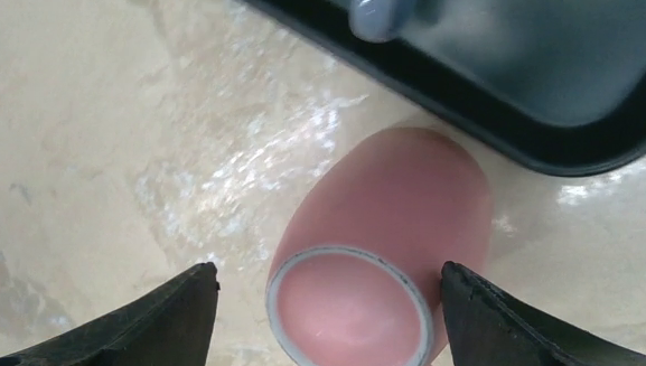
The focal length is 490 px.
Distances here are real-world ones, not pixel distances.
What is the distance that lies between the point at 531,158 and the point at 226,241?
0.18 m

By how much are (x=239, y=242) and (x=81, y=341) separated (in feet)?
0.68

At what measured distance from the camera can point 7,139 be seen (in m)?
0.33

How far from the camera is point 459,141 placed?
22.5 cm

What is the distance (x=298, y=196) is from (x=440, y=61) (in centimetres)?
10.2

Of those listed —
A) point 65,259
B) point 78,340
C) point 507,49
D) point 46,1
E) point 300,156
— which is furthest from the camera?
point 65,259

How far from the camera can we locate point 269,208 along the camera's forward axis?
27.5cm

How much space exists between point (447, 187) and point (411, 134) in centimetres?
4.3

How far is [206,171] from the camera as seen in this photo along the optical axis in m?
0.28

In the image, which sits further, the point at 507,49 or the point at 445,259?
the point at 507,49

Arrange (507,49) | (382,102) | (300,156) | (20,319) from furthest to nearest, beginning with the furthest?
(20,319) → (300,156) → (382,102) → (507,49)

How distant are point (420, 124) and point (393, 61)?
1.33 inches

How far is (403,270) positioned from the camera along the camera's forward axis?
0.465 ft

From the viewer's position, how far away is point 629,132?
0.617ft

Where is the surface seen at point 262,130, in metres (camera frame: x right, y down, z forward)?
(-0.032, -0.027, 0.260)

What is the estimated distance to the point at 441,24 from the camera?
0.692 ft

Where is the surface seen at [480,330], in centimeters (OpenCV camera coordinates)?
(3.6, 3.4, 10.8)

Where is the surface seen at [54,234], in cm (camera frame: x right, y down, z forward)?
(-19.2, 3.7, 34.7)

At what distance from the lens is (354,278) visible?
14.6cm

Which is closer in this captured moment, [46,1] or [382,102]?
[382,102]

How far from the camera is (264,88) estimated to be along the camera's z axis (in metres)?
0.25

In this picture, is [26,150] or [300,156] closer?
[300,156]

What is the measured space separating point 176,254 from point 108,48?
0.13m
